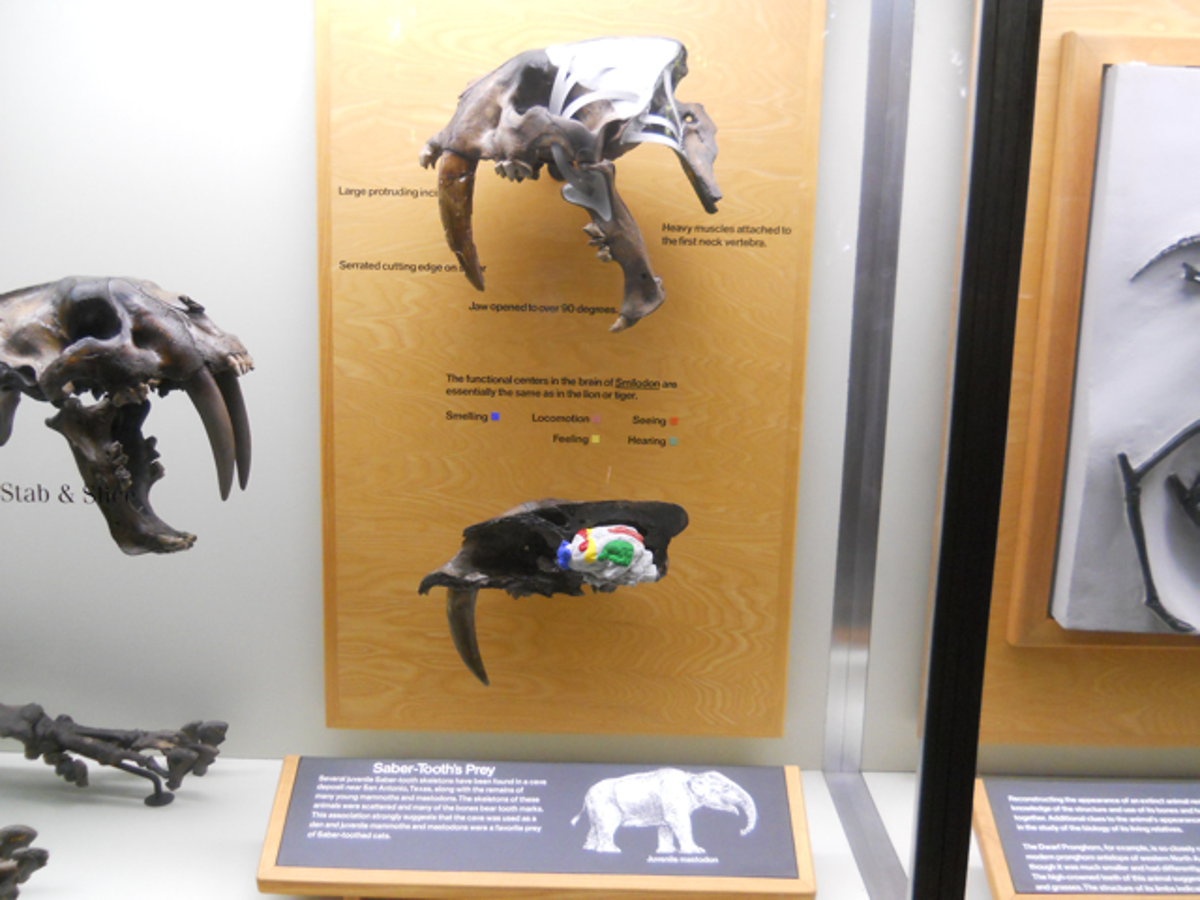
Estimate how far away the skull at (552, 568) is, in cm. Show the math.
Edges: (453, 643), (679, 505)
Real size: about 32.7 cm
Size in pixels = sqrt((679 - 453)^2 + (643 - 505)^2) = 265 px
Focal length: about 1280 px
Depth = focal length * real size / size in pixels = 1280 * 32.7 / 265 = 157.9 cm
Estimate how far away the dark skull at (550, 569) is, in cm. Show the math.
Edges: (454, 645), (682, 507)
Real size: about 32.9 cm
Size in pixels = sqrt((682 - 454)^2 + (645 - 507)^2) = 267 px
Depth = focal length * real size / size in pixels = 1280 * 32.9 / 267 = 157.7 cm
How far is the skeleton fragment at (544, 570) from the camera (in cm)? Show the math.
Edges: (454, 645), (682, 507)
Real size: about 33.0 cm
Size in pixels = sqrt((682 - 454)^2 + (645 - 507)^2) = 267 px
Depth = focal length * real size / size in pixels = 1280 * 33.0 / 267 = 158.2 cm
